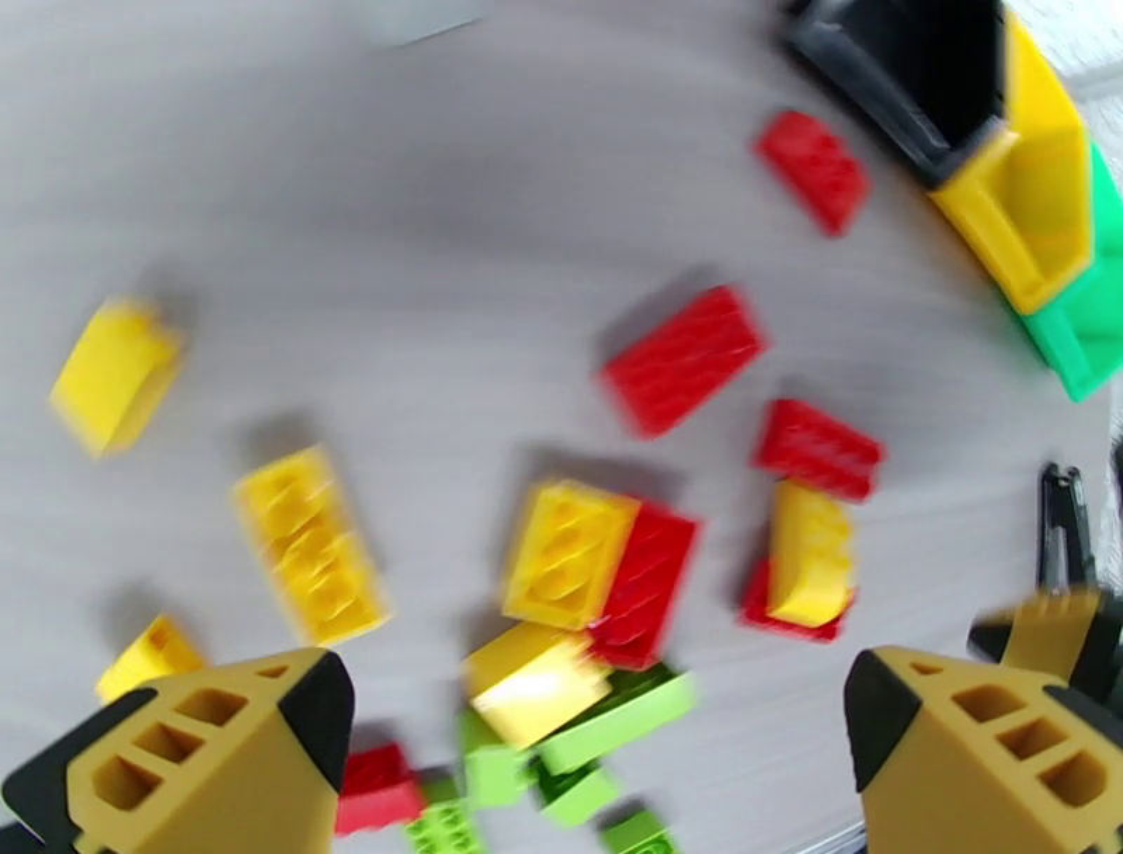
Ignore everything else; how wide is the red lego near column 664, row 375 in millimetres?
Around 33 mm, I'd say.
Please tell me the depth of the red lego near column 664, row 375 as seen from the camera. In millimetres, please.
I'd say 218 mm.
